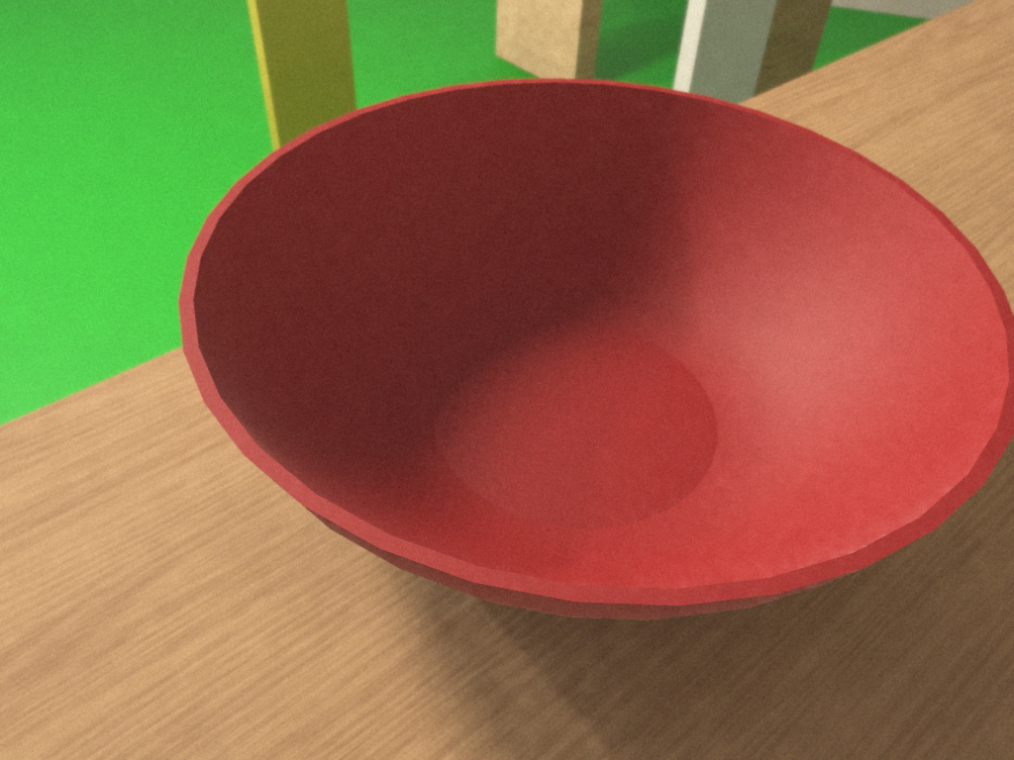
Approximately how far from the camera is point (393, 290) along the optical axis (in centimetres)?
24.8

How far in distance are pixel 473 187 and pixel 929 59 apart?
0.291 m

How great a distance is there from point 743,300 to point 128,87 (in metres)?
2.099

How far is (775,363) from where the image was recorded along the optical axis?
237mm

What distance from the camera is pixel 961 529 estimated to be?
21.3 cm

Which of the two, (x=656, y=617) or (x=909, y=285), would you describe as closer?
(x=656, y=617)

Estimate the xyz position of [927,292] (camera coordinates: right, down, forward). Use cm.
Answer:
(10.4, -2.2, 20.9)

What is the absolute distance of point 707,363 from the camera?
0.247 metres

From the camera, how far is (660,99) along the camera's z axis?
25.8cm

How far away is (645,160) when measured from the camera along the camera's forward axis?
26.4cm

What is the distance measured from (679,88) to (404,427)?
1521 millimetres

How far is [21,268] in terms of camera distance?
148.4cm

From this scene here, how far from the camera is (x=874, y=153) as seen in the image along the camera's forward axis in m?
0.351

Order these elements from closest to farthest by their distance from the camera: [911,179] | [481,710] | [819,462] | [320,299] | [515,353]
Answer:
[481,710] < [819,462] < [320,299] < [515,353] < [911,179]

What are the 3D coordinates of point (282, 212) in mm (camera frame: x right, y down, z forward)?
(-59, -44, 222)

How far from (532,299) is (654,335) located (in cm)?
3.9
